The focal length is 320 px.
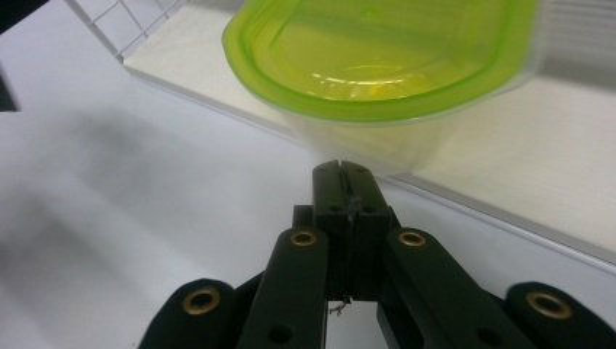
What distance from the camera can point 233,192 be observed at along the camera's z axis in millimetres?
176

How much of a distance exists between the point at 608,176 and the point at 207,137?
20.2cm

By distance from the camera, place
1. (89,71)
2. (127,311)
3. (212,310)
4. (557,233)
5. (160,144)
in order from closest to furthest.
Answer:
(212,310)
(557,233)
(127,311)
(160,144)
(89,71)

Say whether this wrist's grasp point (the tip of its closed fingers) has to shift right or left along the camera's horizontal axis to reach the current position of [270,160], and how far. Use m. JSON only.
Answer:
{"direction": "left", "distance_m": 0.030}

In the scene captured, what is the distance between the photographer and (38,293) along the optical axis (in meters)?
0.166

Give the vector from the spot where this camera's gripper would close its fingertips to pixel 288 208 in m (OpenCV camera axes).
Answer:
(-0.019, 0.011, 0.052)

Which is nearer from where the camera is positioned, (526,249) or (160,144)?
(526,249)

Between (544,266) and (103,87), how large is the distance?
30.7 cm

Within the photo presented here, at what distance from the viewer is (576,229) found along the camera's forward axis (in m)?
0.120

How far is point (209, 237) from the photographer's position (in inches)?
6.48

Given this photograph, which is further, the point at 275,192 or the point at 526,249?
the point at 275,192

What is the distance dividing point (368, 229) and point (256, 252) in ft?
0.298

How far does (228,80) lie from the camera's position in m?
0.204

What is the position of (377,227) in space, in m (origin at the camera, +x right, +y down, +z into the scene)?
(0.017, 0.013, 0.078)

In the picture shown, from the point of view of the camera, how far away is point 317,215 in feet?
0.257

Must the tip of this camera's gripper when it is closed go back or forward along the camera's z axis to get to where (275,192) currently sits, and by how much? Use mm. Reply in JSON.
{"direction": "forward", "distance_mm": 59}

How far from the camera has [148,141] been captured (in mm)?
210

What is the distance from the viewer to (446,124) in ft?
0.510

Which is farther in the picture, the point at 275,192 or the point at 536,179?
the point at 275,192

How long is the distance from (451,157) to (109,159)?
207 mm

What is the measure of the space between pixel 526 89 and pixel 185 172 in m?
0.191

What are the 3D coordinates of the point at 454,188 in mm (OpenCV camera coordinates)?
(64, 6, 139)

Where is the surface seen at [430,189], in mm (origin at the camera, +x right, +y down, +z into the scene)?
(58, 7, 148)

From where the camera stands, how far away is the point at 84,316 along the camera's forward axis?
0.509ft

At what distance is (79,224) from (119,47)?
0.566ft

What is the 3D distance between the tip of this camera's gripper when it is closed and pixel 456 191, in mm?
62

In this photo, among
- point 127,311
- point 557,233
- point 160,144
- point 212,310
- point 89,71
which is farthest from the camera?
point 89,71
